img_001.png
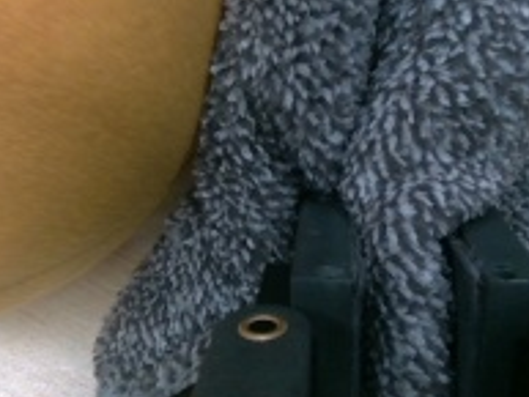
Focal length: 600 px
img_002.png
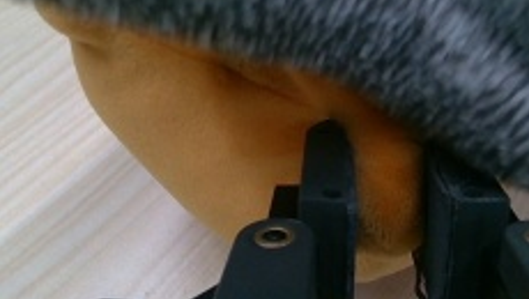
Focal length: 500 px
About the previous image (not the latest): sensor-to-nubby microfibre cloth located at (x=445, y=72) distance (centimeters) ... 8
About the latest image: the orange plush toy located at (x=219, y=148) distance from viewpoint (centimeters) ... 11
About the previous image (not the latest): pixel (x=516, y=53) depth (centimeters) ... 8
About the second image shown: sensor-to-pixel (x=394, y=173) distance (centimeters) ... 9
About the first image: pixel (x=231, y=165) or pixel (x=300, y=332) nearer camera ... pixel (x=300, y=332)
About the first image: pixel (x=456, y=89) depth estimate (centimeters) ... 8
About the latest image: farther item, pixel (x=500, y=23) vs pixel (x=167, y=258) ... pixel (x=167, y=258)
